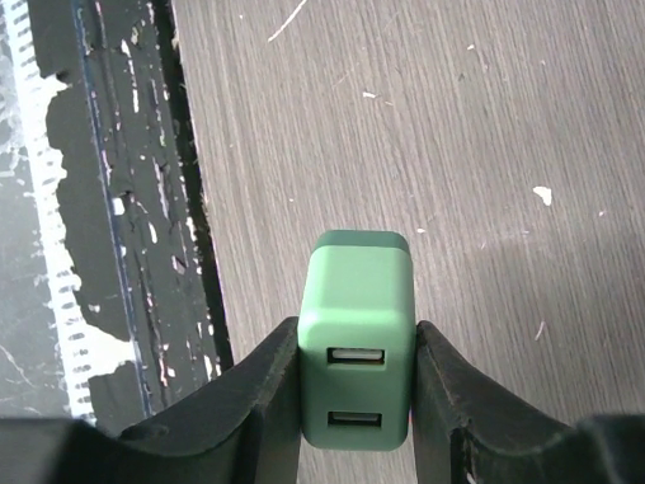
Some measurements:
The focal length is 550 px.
Any idea how far the green plug located at (356, 290) is from the surface at (541, 59)? I need it in millimetres. Digits only.
Answer:
194
Any idea how far the surface at (139, 97) is from the surface at (187, 366)? I need it in millimetres. Digits only.
Answer:
174
Any idea how far the surface at (86, 416) is from the surface at (8, 20)? I need it in millimetres. Digits only.
Answer:
286
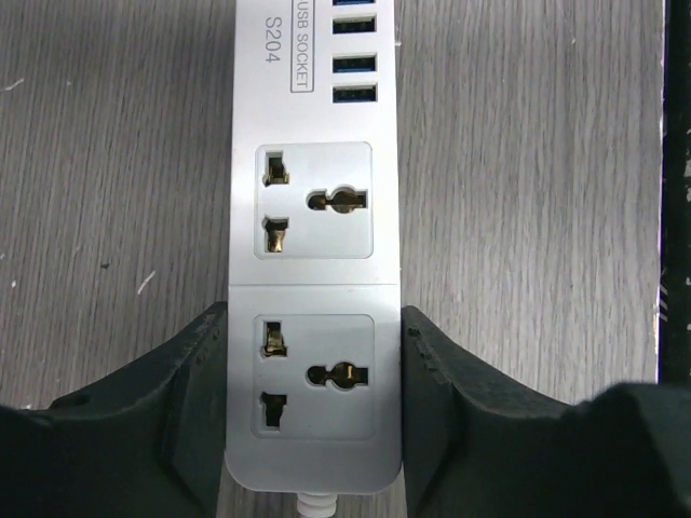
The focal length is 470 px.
Any idea how far the white power strip located at (315, 275) is from the surface at (168, 65)? I need it in millimetres. Digits only.
Answer:
107
Any idea how far the surface at (116, 242) is from the surface at (377, 413)? I need it in millimetres. Digits only.
Answer:
111
Any idea how far the surface at (498, 135) is from the surface at (80, 371)? I need it in millimetres. Digits only.
Answer:
170
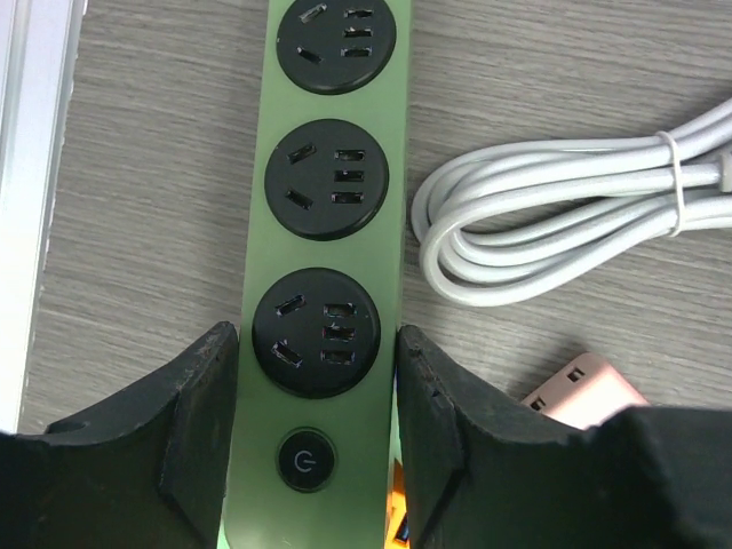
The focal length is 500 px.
Any idea how far the green power strip located at (325, 253) is from the table located at (134, 207)? I need it in millimetres. Digits only.
Answer:
120
Any idea how far the loose pink adapter located at (582, 389) is from the surface at (145, 434)? I need it in millimetres. Digits only.
Answer:
156
Any idea how far the round power button located at (300, 461) is from the surface at (395, 88)? I need it in millimetres. Digits only.
Answer:
105
